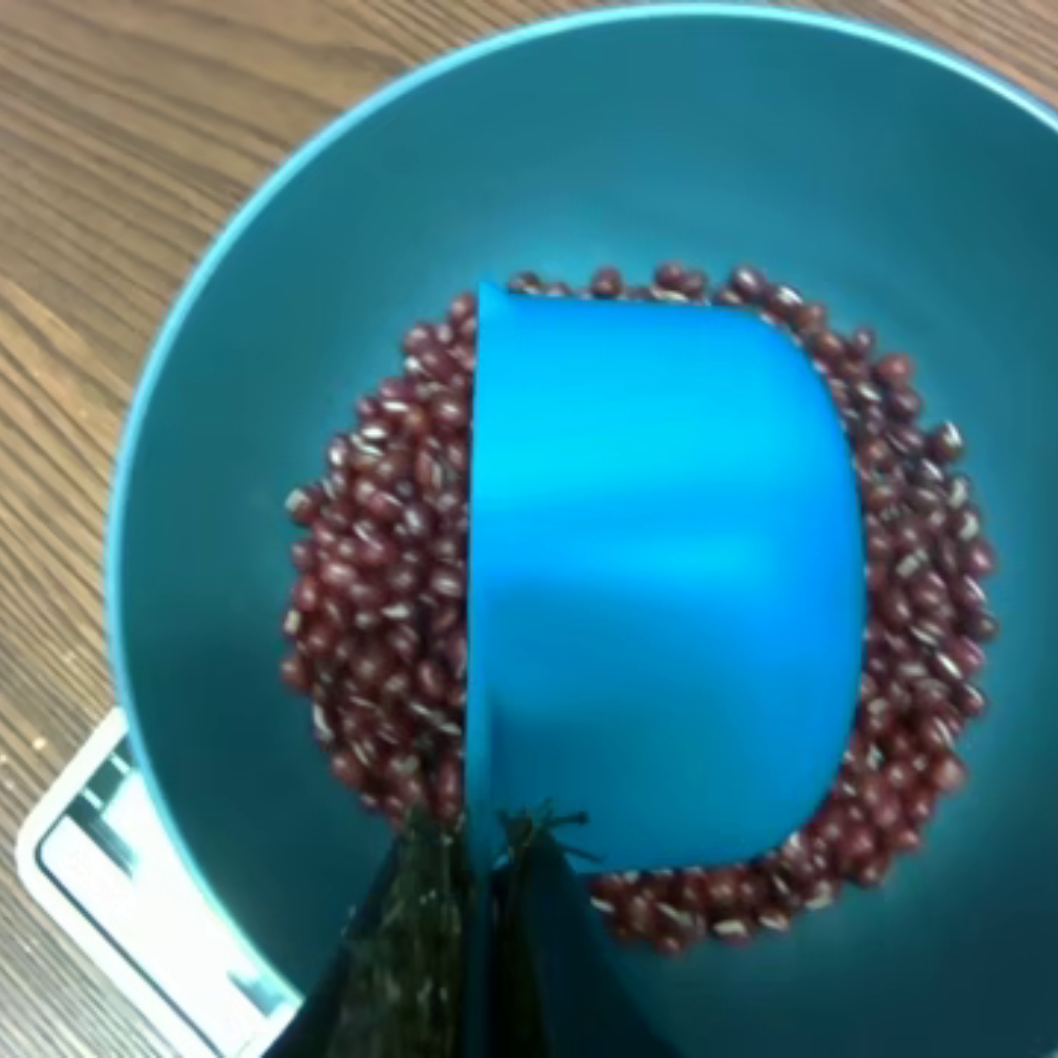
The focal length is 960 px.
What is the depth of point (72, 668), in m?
0.243
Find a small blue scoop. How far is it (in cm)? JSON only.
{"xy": [668, 601], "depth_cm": 10.5}
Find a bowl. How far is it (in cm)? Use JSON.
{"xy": [706, 133], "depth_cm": 16.9}
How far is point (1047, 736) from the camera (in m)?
0.162
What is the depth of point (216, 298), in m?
0.151
